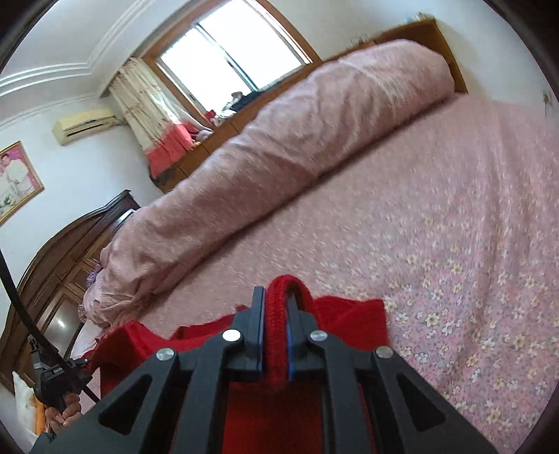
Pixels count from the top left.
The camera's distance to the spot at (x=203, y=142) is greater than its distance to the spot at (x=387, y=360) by 193 centimetres.
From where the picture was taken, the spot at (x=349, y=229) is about 26 centimetres away.
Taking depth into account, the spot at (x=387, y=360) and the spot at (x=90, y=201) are 214 centimetres apart.
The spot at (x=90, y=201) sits 139 centimetres from the camera.
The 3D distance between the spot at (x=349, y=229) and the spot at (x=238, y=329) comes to 21 centimetres.
